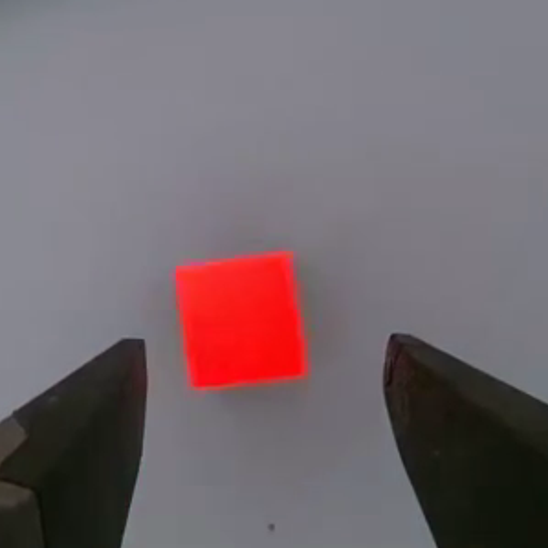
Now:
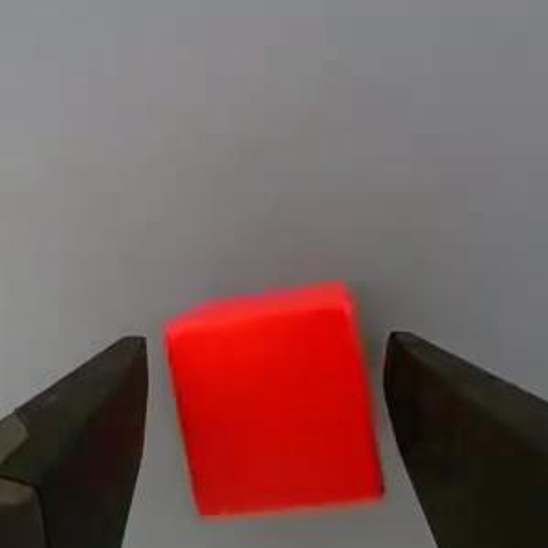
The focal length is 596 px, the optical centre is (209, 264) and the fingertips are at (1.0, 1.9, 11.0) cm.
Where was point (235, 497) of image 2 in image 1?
[217, 375]
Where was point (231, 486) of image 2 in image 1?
[215, 369]
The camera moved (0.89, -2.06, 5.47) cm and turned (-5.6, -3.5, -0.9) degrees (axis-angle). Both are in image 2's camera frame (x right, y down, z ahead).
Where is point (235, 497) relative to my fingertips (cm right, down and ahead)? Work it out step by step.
Same point in image 1: (217, 375)
Lens distortion: small
Corrected for the turn = (217, 375) rotated by (5.6, 3.5, 0.9) degrees = (252, 316)
Shift in y = 316 − 497 = -181 px
Pixels from centre = 316 − 264 = 52 px
Depth = (focal length × move down − pixels from centre × move ahead) / shift = (596 × (-2.06) − 52 × 5.47) / (-181) = (-1227.76 − 284.44) / (-181) = -1512.2 / (-181) = 8.4 cm
Right of the camera = (x − centre x) × depth / focal length = (235 − 209) × 8.4 / 596 = 0.4 cm
Down from the camera = (y − centre y) × depth / focal length = (497 − 264) × 8.4 / 596 = 3.3 cm
Offset = (right, down, depth) − fingertips = (0.4, 3.3, 8.4) − (1.0, 1.9, 11.0) = (-0.6, 1.4, -2.6) cm
Is that point where the fingertips would close? maybe
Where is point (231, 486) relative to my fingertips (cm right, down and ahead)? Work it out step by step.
Same point in image 1: (215, 369)
Lens distortion: small
Corrected for the turn = (215, 369) rotated by (5.6, 3.5, 0.9) degrees = (250, 310)
Shift in y = 310 − 486 = -176 px
Pixels from centre = 310 − 264 = 46 px
Depth = (focal length × move down − pixels from centre × move ahead) / shift = (596 × (-2.06) − 46 × 5.47) / (-176) = (-1227.76 − 251.62) / (-176) = -1479.38 / (-176) = 8.4 cm
Right of the camera = (x − centre x) × depth / focal length = (231 − 209) × 8.4 / 596 = 0.3 cm
Down from the camera = (y − centre y) × depth / focal length = (486 − 264) × 8.4 / 596 = 3.1 cm
Offset = (right, down, depth) − fingertips = (0.3, 3.1, 8.4) − (1.0, 1.9, 11.0) = (-0.7, 1.2, -2.6) cm
Is that point where the fingertips would close? maybe
